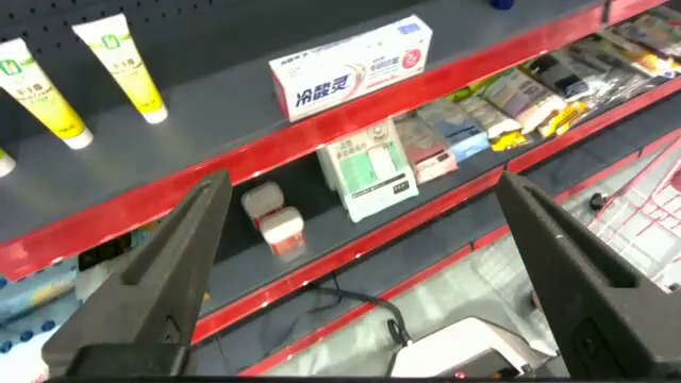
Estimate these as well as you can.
Input: how far is it the toothpaste box at pixel (352, 67) to the spot at pixel (344, 19)
Use cm.
Output: approx. 18.8 cm
Input: What is the true 3D distance from the spot at pixel (388, 312) to the spot at pixel (199, 127) (cm)?
Output: approx. 92.8 cm
Input: I'd like the distance from the camera to the spot at pixel (112, 148). Use cm.
Output: approx. 39.8 cm
Input: How far is the spot at pixel (199, 127) from where the picture was taken (cm)?
Output: approx. 41.1 cm
Input: Please tell me the depth of the spot at pixel (233, 160) as seen from the camera. Use cm.
Output: approx. 39.4 cm
Input: So how far away from us is the toothpaste box at pixel (352, 67) in this picture (cm)?
Output: approx. 38.4 cm
Input: I'd like the distance from the camera to the spot at pixel (388, 312). Use cm.
Output: approx. 115.2 cm
